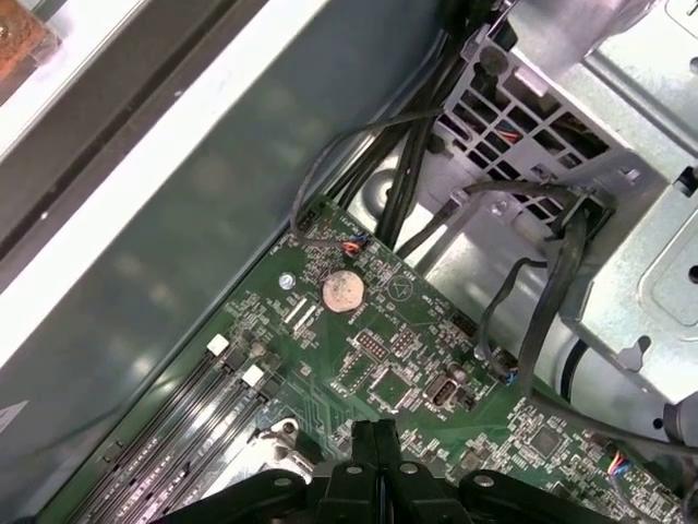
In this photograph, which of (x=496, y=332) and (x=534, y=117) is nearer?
(x=534, y=117)

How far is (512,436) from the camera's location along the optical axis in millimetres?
210

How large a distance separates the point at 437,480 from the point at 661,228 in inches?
4.00

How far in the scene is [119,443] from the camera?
0.670 feet

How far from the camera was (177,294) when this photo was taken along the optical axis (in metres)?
0.147

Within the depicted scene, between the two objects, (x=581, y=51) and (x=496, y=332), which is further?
(x=496, y=332)

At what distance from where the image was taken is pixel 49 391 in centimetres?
11.2

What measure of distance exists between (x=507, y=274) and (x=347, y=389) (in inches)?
4.04

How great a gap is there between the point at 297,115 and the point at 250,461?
0.530 feet

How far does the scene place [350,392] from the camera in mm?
209

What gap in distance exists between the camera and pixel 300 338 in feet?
0.688

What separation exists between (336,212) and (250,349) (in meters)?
0.079

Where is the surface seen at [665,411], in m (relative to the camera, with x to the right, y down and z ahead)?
(0.150, 0.068, 0.202)

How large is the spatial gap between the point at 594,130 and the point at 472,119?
0.059 metres

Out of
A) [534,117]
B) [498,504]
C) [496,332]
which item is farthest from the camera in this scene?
[496,332]

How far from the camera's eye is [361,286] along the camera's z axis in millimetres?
206

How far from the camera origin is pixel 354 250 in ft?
0.645

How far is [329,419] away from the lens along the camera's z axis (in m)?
0.208

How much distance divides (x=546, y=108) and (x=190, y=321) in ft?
0.544

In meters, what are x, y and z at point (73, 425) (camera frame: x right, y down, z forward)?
(-0.098, 0.056, 0.152)

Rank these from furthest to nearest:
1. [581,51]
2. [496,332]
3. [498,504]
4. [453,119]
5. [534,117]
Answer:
[496,332], [453,119], [534,117], [581,51], [498,504]

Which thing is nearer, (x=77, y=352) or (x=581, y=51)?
(x=77, y=352)

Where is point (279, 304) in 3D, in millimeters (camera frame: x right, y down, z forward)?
(-33, 18, 210)
